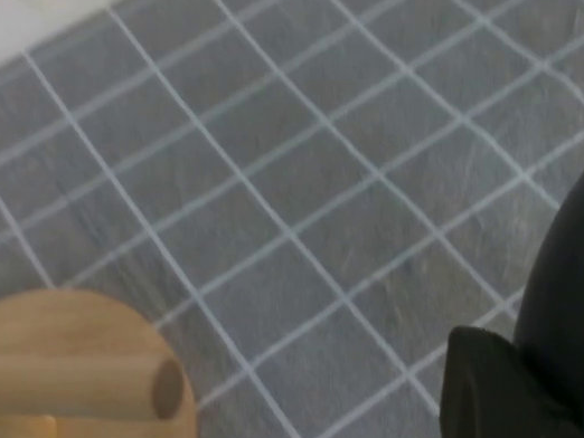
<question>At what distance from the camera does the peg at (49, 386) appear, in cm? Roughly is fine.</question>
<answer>The depth is 13 cm.</answer>
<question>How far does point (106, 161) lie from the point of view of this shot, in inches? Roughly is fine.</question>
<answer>Maybe 12 in.</answer>
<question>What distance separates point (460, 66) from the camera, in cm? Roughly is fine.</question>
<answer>Its depth is about 32 cm.</answer>
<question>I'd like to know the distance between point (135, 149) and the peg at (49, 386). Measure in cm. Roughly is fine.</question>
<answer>20 cm or so.</answer>
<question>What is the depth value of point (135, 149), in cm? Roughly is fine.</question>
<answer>Around 32 cm.</answer>
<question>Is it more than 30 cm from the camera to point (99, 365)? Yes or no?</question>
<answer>No</answer>
